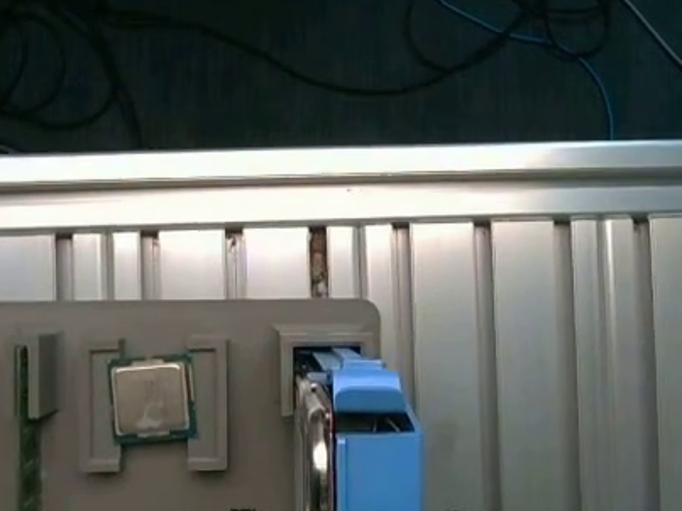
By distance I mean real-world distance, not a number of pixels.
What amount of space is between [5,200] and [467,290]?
0.223 m

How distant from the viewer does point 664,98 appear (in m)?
1.269

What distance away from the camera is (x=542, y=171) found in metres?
0.333

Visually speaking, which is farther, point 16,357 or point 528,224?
point 528,224

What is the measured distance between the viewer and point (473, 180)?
1.083 feet

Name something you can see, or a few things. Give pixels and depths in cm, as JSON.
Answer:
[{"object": "ribbed silver metal table", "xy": [611, 379], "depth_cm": 33.0}, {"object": "disk", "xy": [349, 462], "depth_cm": 15.5}, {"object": "square silver processor chip", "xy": [151, 400], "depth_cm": 28.6}]

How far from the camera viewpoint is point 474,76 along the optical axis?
1225 mm

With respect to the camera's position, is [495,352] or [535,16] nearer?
[495,352]

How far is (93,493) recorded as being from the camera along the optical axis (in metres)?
0.292

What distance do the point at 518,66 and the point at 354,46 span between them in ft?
0.985

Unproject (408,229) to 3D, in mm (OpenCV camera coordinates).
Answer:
(32, -12, 326)

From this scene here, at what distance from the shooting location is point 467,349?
0.323m

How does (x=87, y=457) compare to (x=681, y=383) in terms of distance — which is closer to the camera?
(x=87, y=457)

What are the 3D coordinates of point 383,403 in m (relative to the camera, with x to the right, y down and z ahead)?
(0.010, 0.035, 0.156)

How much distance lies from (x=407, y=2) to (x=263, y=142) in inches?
14.23

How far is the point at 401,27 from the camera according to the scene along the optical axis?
1211 millimetres

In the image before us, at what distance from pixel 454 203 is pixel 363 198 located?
1.75 inches

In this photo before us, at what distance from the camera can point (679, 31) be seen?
1277mm
